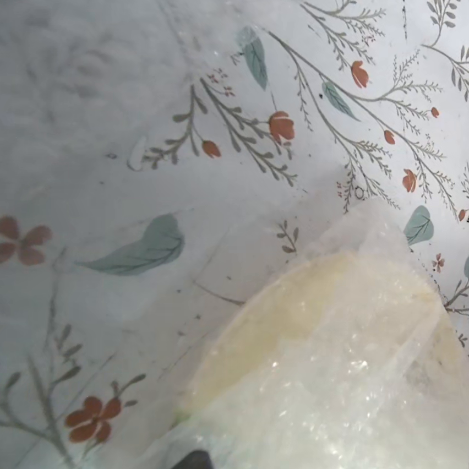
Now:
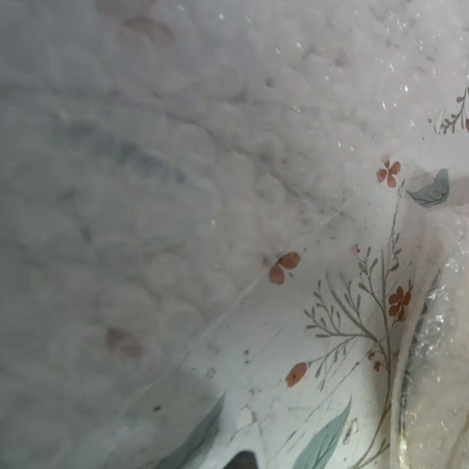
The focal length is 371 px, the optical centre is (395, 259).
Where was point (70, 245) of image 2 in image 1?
out of view
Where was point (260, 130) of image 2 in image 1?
out of view
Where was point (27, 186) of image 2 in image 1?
out of view
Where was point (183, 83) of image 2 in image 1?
out of view
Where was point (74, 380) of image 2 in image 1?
out of view
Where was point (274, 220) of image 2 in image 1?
out of view
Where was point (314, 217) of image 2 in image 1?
out of view
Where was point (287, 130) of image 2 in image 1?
out of view
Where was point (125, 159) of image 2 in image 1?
out of view
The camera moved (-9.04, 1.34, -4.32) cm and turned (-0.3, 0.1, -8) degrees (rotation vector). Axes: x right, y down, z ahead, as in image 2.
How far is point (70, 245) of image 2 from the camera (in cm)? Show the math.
Same point in image 1: out of view, so can't triangulate
Depth by eye ≈ 7.5 cm
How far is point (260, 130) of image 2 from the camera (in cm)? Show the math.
Same point in image 1: out of view, so can't triangulate
Depth by eye ≈ 10.1 cm
